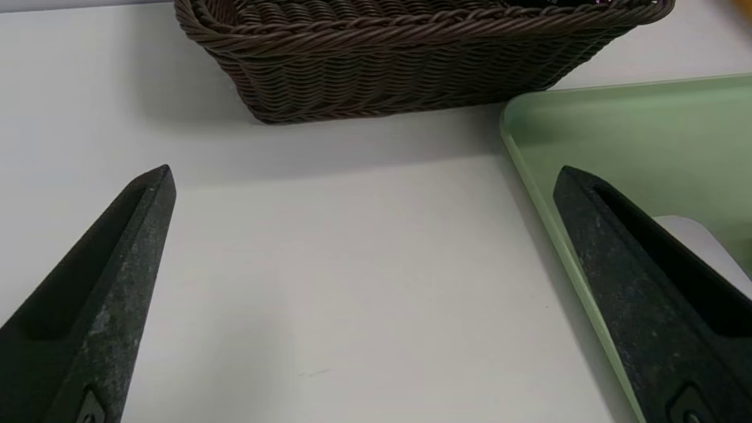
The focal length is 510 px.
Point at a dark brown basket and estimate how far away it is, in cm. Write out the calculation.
Location: (339, 39)
Endpoints: (177, 18), (660, 18)
Size in the image = 660 - 177 = 483 px
Actual size ≈ 27.1 cm
Distance from the camera = focal length × actual size / size in the image = 510 × 27.1 / 483 = 28.6 cm
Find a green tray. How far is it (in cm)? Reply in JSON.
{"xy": [708, 145], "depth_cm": 35.2}
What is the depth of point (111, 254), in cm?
8.8
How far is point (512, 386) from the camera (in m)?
0.255
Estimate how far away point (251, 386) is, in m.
0.252
